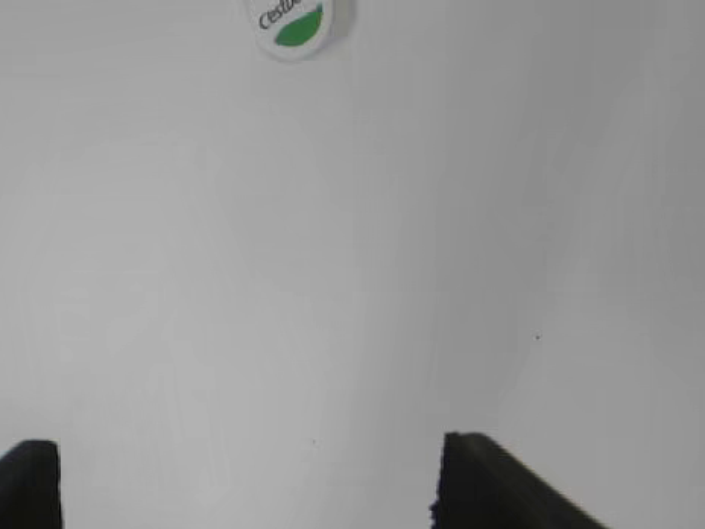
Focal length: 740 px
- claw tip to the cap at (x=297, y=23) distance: 201 millimetres
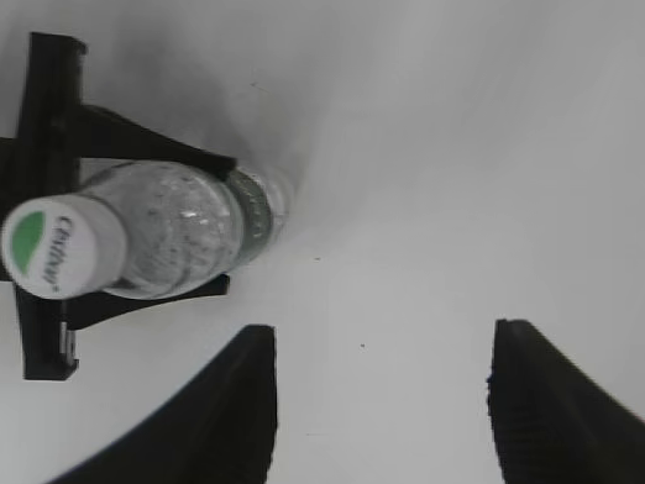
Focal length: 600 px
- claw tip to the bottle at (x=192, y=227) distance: 160 millimetres
